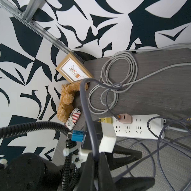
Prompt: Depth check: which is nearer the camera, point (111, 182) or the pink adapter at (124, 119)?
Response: Point (111, 182).

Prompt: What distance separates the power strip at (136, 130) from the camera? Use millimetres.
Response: 376 millimetres.

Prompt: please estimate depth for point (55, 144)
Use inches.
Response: 31.0 inches.

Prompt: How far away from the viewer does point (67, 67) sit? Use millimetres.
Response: 639 millimetres.

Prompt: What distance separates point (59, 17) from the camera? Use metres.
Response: 0.501 metres.

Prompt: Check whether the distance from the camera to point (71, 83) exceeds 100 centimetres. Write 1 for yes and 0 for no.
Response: 0

